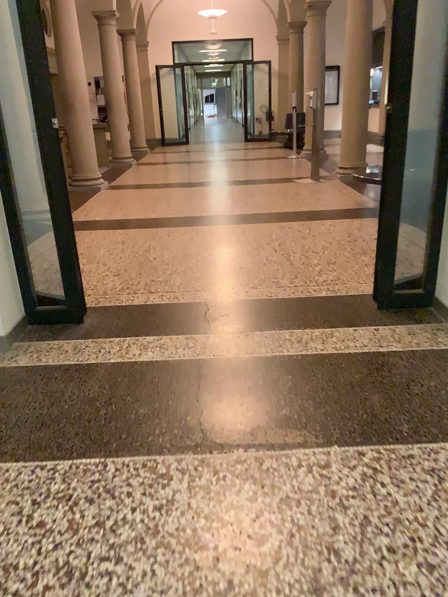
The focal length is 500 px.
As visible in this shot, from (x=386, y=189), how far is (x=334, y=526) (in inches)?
77.4

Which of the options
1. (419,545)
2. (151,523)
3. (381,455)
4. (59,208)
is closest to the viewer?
(419,545)

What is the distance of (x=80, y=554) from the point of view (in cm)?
150

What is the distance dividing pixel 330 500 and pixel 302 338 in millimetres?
1201

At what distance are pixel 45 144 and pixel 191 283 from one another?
1399 millimetres

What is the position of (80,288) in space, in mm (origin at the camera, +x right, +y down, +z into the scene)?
(-925, -65, 3236)

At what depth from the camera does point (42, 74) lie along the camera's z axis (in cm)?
257

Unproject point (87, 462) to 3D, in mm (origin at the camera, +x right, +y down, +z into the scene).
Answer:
(-504, 607, 1864)

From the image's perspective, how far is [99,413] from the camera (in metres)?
2.16

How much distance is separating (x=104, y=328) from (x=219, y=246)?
1794 millimetres

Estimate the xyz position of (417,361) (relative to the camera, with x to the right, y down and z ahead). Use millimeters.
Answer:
(952, 310, 2479)

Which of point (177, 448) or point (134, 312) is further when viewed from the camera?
point (134, 312)

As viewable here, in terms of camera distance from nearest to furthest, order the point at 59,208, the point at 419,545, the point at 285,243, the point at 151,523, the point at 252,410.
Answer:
the point at 419,545, the point at 151,523, the point at 252,410, the point at 59,208, the point at 285,243

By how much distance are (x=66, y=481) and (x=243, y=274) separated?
2.28 metres

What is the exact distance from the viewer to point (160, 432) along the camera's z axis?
2024 mm

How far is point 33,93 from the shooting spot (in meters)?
2.56

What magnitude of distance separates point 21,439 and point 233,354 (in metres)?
1.10

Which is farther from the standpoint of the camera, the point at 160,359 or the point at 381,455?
the point at 160,359

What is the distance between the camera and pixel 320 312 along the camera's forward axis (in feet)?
10.1

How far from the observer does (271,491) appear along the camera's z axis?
171 cm

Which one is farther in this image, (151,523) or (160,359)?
(160,359)

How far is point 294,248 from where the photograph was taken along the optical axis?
4.36 metres

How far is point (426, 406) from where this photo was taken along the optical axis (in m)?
2.11
